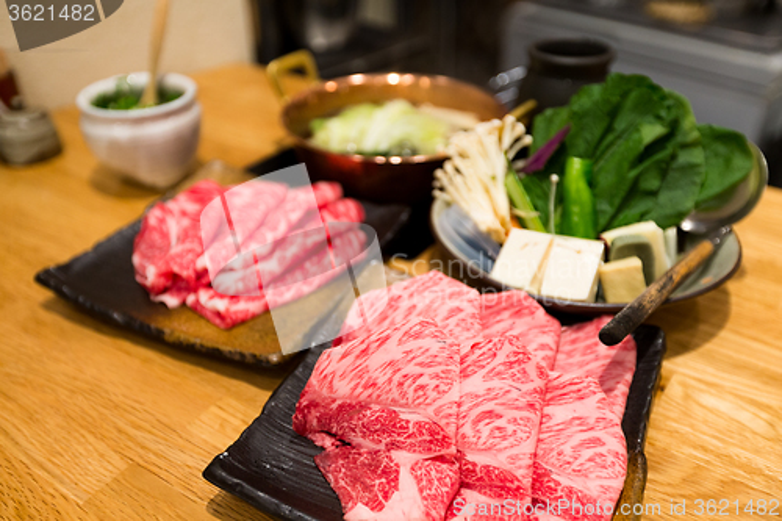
In reality, the white ceramic bowl is 107 mm wide.
For the copper hot pot versus the green leafy vegetable at [638, 154], closer to the camera is the green leafy vegetable.
A gripper closing on the raw beef slice at [387, 421] needs an opening of about 92 mm.
The span of the plate of vegetables at [591, 196] along its longest direction is 255 mm.
The Euclidean distance from the raw beef slice at [387, 421] to the black rectangular plate at [304, 485] measures 59 mm.
Depth-wise, of the raw beef slice at [387, 421] and the white ceramic bowl, the nearer is the raw beef slice.
